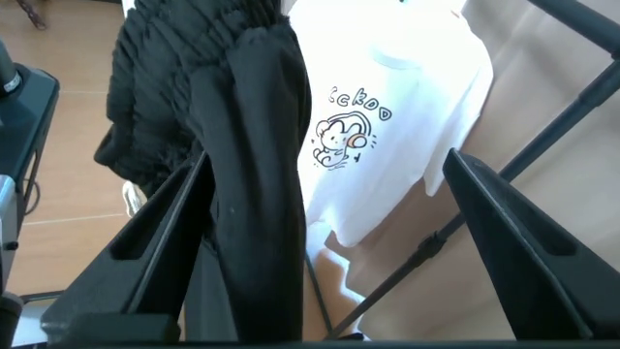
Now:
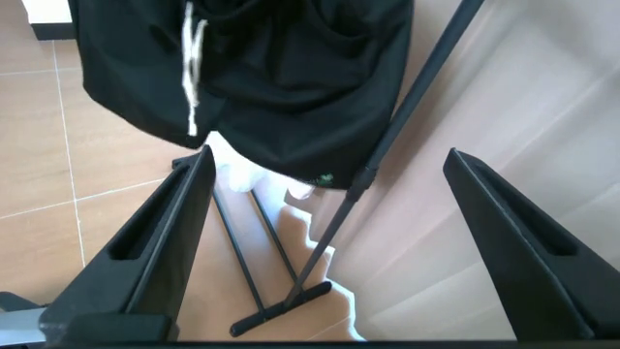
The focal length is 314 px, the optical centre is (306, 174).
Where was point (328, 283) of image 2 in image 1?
[360, 335]
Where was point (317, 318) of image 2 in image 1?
out of view
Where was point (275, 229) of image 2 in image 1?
[313, 270]
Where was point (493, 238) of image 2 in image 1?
on the gripper
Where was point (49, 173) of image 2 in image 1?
[122, 184]
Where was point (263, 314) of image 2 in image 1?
out of view
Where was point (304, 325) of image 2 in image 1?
out of view
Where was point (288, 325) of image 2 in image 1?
out of view
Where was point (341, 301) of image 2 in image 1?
out of view
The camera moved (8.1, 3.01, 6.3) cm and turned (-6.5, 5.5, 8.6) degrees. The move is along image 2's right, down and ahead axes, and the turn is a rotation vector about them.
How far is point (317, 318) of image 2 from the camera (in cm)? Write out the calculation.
Match in image 1: out of view, so can't triangulate
Depth by eye: about 118.3 cm
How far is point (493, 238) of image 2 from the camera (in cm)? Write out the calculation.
Match in image 1: it moves with the camera, so can't triangulate
Depth by eye: about 12.3 cm
